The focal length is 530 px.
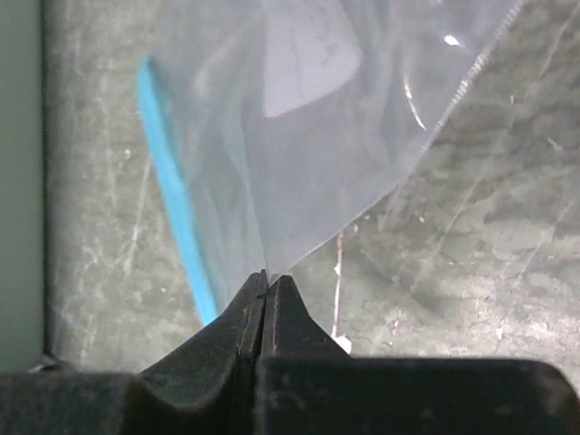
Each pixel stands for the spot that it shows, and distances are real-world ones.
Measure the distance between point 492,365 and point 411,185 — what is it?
0.211 m

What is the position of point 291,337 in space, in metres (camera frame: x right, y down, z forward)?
(0.000, 0.022, 0.094)

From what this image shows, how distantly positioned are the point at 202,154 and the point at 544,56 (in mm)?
202

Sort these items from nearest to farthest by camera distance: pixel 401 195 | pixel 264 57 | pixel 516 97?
pixel 516 97 < pixel 401 195 < pixel 264 57

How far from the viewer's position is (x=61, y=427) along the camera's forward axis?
0.103ft

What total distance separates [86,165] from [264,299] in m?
0.349

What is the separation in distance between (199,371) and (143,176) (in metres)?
0.315

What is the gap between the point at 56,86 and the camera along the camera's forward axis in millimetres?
441

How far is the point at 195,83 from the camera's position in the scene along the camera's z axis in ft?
1.069

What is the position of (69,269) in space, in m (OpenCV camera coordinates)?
(-0.196, 0.046, 0.467)

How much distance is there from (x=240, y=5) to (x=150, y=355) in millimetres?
260

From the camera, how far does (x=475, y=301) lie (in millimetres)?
226

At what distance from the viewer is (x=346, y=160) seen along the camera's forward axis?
260 millimetres

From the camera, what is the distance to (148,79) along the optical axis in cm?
35.1

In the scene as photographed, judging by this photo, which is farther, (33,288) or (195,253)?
(33,288)

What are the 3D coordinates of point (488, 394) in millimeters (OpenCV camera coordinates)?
(12, 11, 33)

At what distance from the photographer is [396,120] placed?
24.0cm

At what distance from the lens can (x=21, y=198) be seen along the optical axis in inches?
17.78

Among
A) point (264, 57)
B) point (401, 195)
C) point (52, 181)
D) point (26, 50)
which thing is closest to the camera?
point (401, 195)

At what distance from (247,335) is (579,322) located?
0.159 m

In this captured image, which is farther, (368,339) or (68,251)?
(68,251)

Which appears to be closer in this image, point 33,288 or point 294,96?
point 294,96

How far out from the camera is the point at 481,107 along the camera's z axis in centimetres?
21.4
